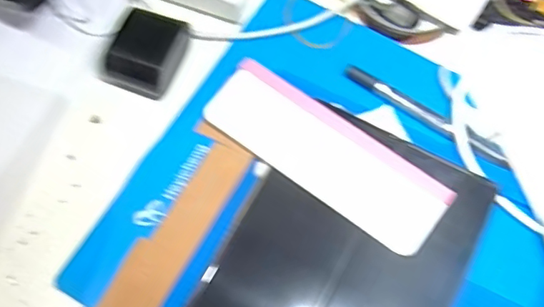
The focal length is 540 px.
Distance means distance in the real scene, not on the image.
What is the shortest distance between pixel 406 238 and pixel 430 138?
0.072 metres

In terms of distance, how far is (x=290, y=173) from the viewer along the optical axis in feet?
1.056

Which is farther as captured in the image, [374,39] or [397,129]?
[374,39]

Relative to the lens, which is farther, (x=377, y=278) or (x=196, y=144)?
(x=196, y=144)

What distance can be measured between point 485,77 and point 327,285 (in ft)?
0.593

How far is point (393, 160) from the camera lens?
33.0cm

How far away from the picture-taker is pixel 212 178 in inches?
12.63

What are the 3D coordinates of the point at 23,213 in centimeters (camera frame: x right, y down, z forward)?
(-14.9, 3.6, 31.5)

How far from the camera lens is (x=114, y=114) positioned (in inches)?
13.73

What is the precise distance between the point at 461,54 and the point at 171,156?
0.208 metres

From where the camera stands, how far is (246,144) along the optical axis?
12.98 inches

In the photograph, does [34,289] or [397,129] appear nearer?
[34,289]

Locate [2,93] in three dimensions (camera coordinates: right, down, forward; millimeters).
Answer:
(-173, -38, 344)

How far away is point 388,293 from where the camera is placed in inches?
11.57

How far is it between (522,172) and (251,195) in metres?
0.164

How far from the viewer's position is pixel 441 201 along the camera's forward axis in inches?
12.41

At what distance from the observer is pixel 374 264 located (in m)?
0.298

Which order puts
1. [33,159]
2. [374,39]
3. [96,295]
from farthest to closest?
1. [374,39]
2. [33,159]
3. [96,295]

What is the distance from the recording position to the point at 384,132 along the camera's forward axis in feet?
1.122

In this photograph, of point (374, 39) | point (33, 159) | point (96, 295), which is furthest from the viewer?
point (374, 39)

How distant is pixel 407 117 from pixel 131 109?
0.580 feet

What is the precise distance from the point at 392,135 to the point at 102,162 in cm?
18.3

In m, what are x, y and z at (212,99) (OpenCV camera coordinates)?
(-0.038, -0.033, 0.340)
